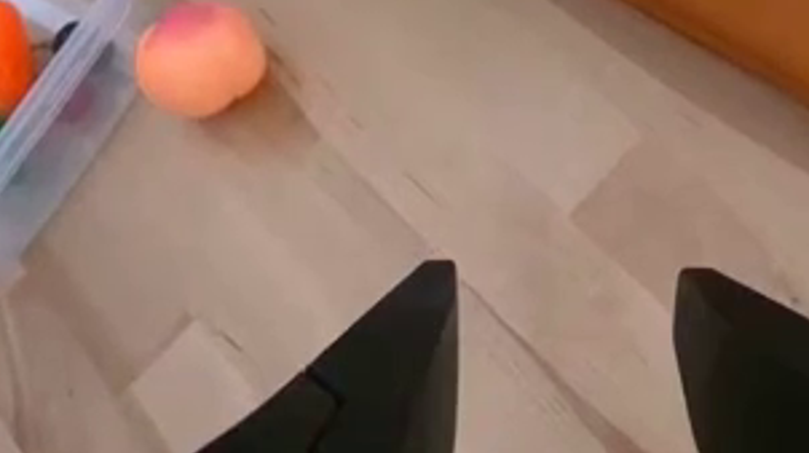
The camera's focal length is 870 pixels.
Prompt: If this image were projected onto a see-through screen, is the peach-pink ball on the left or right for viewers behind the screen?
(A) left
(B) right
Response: B

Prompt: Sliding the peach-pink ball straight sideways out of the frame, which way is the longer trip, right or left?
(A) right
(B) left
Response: A

